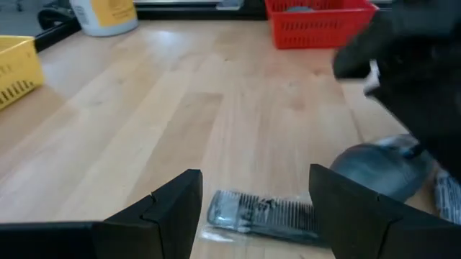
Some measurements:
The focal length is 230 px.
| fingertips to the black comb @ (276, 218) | 2.7 inches |
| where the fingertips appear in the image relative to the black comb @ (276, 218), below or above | above |
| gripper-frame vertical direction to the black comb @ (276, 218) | down |
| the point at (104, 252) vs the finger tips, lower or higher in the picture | lower |
